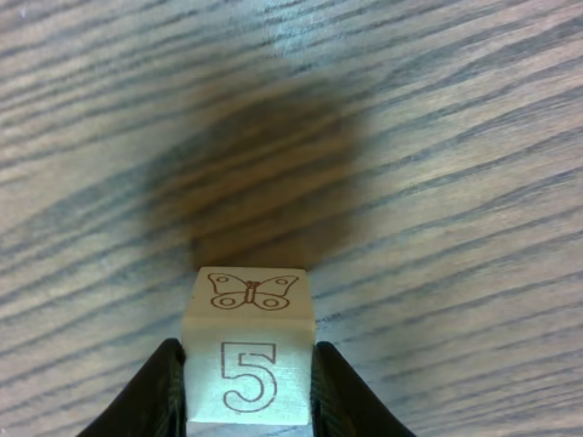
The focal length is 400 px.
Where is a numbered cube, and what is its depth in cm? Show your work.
Pixel: (248, 323)
Opposite edges: (182, 343), (311, 347)
Apparent size = √((311 − 182)² + (347 − 343)²) = 129 px
Physical size ≈ 2.8 cm
Distance from the camera = focal length × physical size / apparent size = 400 × 2.8 / 129 = 8.7 cm
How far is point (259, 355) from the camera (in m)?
0.087
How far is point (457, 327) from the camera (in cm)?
12.0
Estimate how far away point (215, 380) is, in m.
0.088
